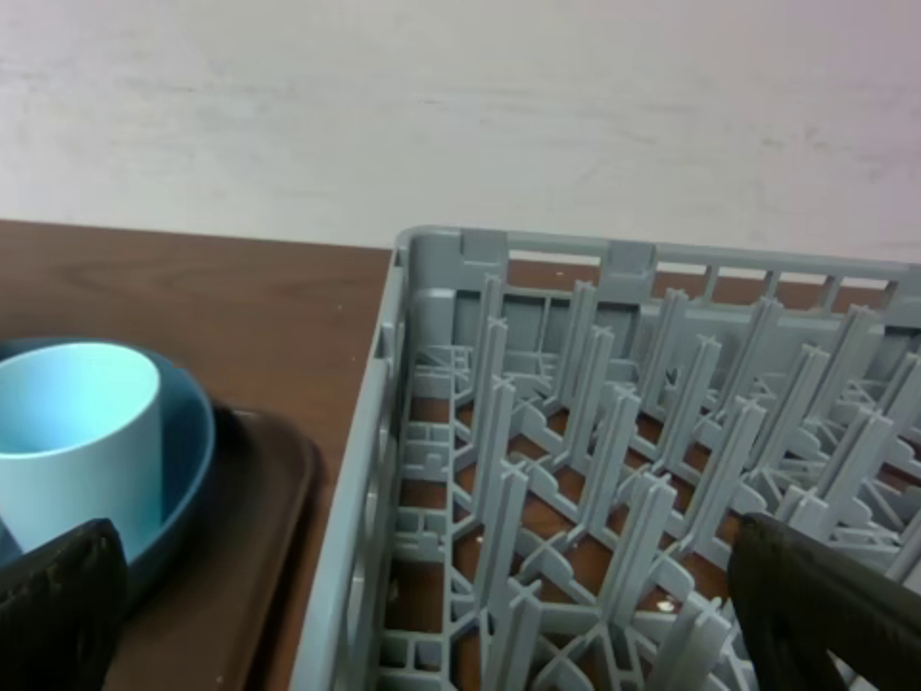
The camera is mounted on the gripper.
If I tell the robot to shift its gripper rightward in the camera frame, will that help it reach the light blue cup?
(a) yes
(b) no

b

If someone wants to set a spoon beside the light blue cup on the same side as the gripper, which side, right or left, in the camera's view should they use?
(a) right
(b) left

a

